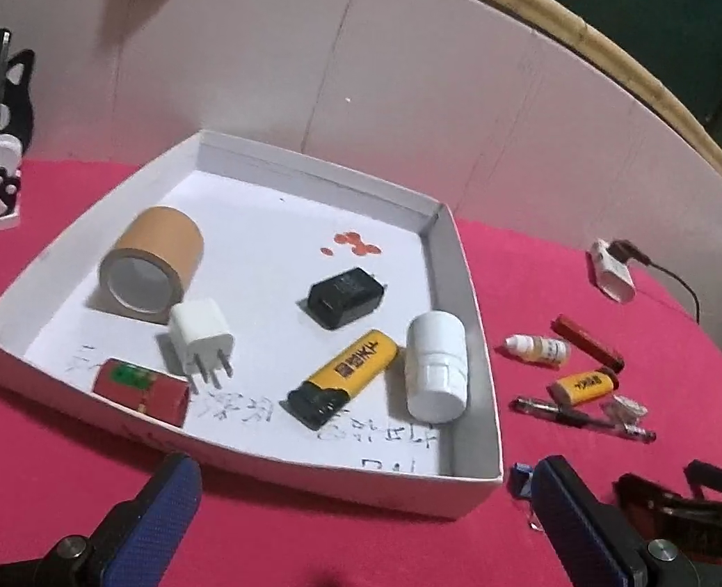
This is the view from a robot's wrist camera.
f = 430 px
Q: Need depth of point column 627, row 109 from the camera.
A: ~451 mm.
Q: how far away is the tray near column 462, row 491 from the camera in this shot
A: ~163 mm.
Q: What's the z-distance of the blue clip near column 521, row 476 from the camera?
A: ~211 mm.
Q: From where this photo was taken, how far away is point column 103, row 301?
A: ~220 mm.
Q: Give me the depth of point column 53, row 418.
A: ~155 mm.
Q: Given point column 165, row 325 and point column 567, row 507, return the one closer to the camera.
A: Point column 567, row 507.
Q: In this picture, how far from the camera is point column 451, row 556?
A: ~167 mm.
